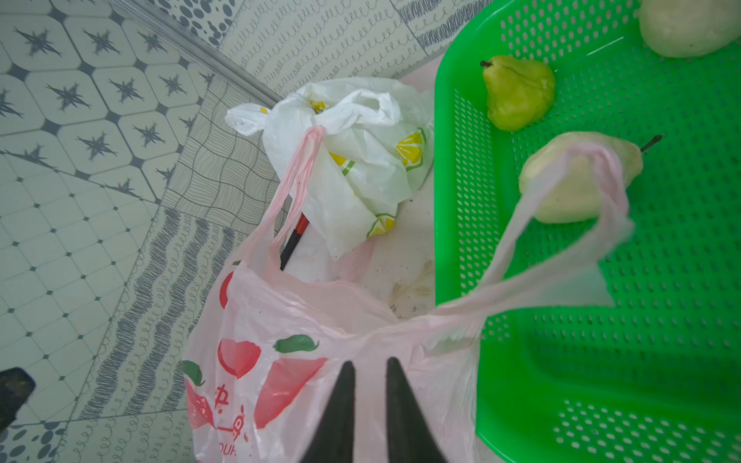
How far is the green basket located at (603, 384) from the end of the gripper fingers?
That's about 221 mm.
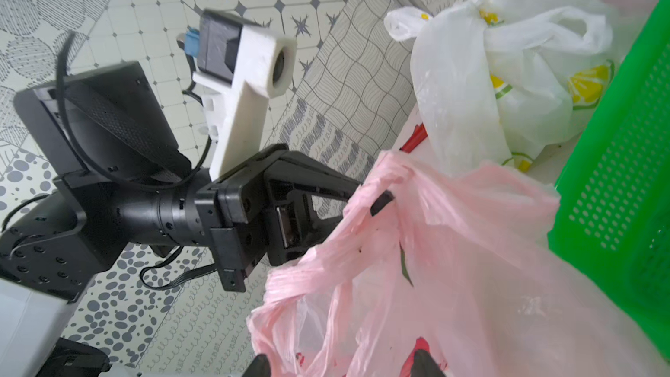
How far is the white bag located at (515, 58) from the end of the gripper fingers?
That's about 358 mm.
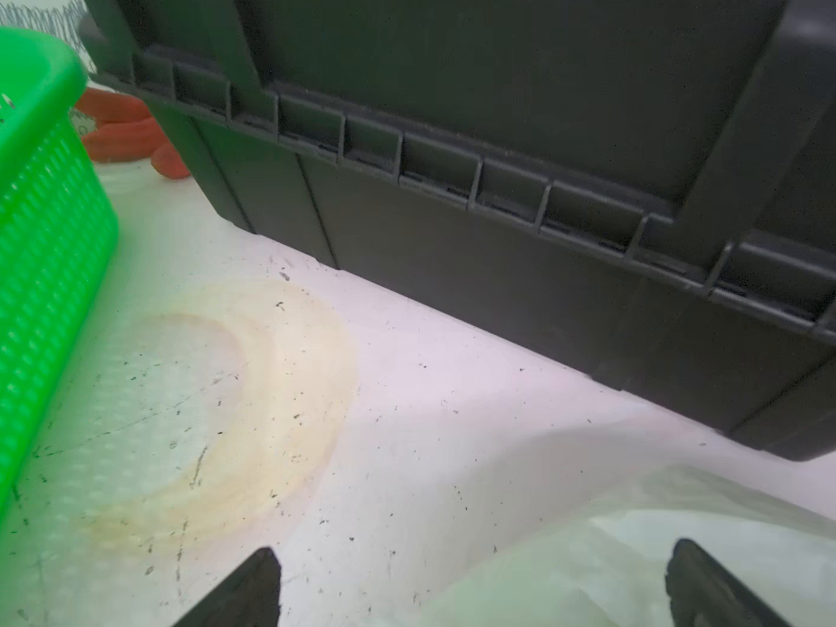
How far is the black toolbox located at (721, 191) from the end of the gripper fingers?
That's about 120 mm.
